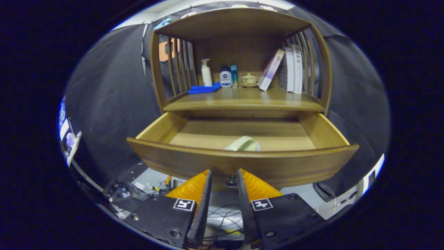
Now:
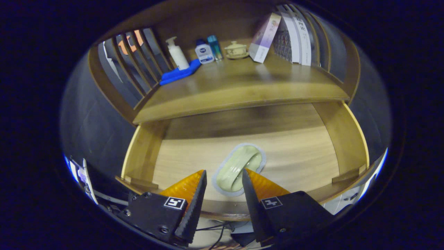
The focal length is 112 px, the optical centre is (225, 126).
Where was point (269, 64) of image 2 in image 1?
[270, 92]
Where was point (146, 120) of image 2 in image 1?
[174, 109]
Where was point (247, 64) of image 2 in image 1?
[254, 91]
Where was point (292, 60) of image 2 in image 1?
[287, 89]
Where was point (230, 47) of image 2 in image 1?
[245, 77]
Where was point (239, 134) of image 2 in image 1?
[241, 135]
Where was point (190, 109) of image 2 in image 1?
[214, 105]
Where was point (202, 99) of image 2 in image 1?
[222, 102]
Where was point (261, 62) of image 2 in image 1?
[265, 90]
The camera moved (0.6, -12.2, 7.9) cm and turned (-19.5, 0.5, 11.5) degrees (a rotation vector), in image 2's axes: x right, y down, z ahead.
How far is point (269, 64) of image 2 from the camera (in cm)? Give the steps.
Match in image 1: (270, 92)
Lens distortion: too large to triangulate
Estimated depth: about 26.0 cm
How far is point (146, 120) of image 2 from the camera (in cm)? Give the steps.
Match in image 1: (174, 109)
Lens distortion: too large to triangulate
Estimated depth: about 21.6 cm
